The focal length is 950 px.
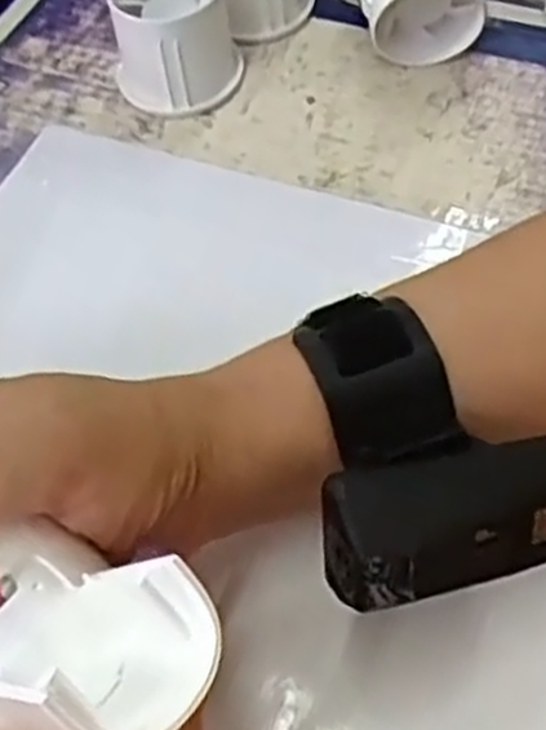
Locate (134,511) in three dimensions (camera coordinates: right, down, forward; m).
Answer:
(-0.034, 0.036, 0.241)

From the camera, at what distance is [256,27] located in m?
0.438

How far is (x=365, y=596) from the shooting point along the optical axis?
0.776 feet

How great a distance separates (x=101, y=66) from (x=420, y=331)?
0.252 metres

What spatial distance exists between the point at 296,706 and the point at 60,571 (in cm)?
9.9

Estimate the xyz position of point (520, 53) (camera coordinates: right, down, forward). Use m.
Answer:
(0.115, -0.144, 0.430)

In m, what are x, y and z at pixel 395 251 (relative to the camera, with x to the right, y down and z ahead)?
(0.048, -0.045, 0.371)

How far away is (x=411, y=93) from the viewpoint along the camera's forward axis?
0.422 meters

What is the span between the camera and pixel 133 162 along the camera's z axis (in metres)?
0.410

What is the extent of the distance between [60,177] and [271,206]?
0.311 feet

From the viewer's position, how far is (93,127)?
42.5cm

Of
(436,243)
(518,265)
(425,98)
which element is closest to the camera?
(518,265)

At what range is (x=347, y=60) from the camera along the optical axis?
436mm

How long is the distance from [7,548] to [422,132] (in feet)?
0.876

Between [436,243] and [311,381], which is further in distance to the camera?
[436,243]

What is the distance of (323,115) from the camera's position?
41.7cm

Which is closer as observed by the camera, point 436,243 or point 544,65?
point 436,243

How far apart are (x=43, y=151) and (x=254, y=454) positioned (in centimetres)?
21.7

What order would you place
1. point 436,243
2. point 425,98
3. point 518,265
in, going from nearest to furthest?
point 518,265, point 436,243, point 425,98

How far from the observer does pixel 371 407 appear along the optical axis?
264mm

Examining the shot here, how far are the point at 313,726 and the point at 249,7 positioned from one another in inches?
12.05

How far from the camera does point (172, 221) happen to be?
390mm

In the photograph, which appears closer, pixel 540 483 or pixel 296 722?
pixel 540 483
